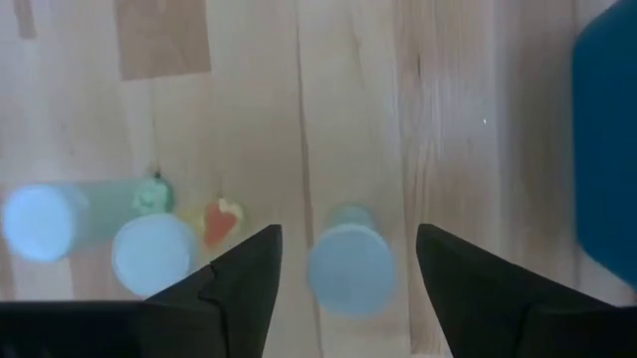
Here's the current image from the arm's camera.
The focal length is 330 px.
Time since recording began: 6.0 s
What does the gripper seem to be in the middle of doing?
Lining up to grasp something
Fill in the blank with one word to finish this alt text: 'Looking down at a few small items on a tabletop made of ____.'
Wood
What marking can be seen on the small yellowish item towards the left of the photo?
It has a red, heart-like shape on it.
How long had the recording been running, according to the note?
6.0 seconds
